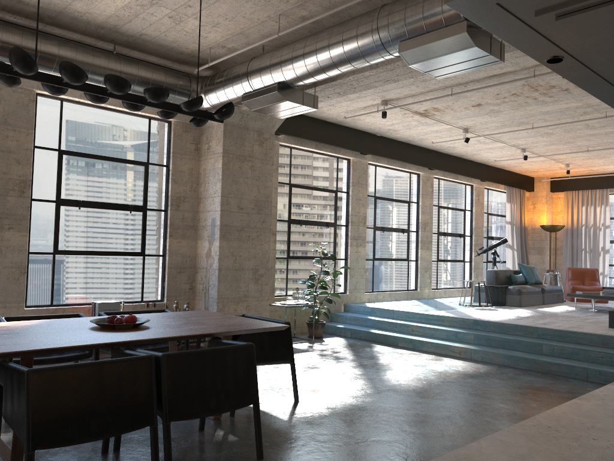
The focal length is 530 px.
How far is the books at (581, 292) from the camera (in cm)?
984.0
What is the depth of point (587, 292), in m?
9.840
